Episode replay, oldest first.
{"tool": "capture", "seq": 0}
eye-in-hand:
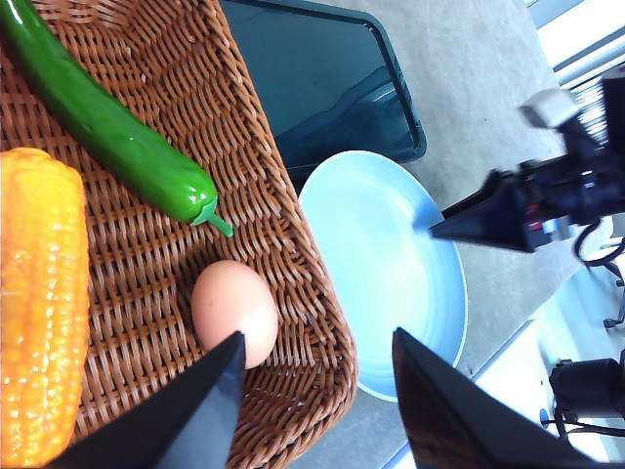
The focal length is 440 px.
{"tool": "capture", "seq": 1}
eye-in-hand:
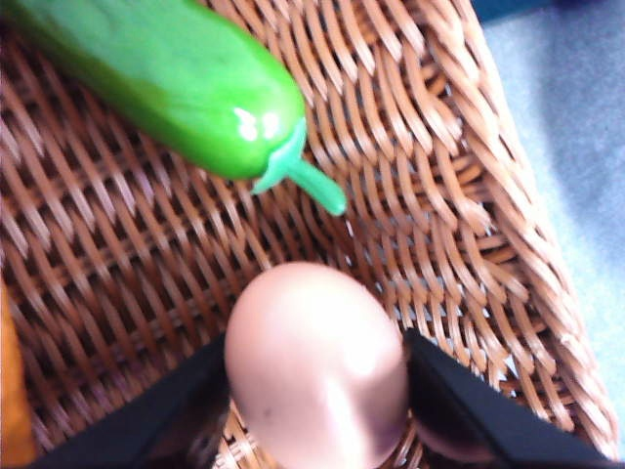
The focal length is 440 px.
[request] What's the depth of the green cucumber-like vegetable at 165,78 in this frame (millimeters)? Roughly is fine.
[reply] 92 millimetres
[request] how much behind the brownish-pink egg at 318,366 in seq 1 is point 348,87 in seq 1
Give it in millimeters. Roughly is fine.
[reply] 25 millimetres
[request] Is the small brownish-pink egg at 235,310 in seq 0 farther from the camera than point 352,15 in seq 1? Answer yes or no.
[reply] yes
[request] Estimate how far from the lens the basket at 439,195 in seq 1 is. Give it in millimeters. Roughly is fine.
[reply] 112 millimetres
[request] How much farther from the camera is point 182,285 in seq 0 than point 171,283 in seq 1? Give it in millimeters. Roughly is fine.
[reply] 133 millimetres
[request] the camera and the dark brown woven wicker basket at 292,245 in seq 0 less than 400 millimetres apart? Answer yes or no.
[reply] yes
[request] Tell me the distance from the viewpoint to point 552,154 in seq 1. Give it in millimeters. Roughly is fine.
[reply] 192 millimetres
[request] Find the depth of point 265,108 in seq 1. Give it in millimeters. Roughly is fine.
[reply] 95 millimetres
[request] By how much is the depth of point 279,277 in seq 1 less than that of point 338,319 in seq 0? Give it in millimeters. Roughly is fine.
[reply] 155 millimetres
